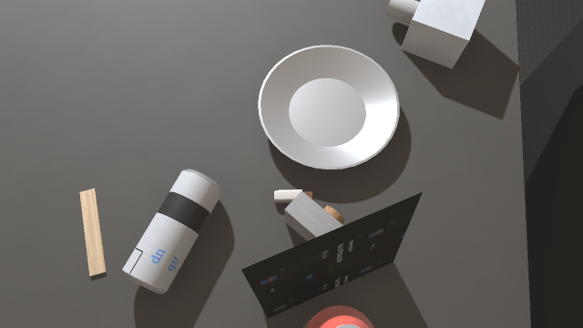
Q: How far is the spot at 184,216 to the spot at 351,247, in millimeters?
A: 188 millimeters
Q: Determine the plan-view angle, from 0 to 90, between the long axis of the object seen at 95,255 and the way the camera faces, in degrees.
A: 17°
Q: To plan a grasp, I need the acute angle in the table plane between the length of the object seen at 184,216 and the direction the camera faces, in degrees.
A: 25°
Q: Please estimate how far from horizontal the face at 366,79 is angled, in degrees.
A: 32°
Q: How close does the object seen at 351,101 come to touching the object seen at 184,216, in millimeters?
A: 83 millimeters
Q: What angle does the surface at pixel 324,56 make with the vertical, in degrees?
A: 57°
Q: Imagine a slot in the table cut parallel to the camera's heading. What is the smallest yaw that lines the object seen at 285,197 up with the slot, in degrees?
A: 88°
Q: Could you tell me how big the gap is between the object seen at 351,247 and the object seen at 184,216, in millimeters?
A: 86 millimeters
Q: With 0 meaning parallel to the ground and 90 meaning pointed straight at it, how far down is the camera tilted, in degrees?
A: 69°
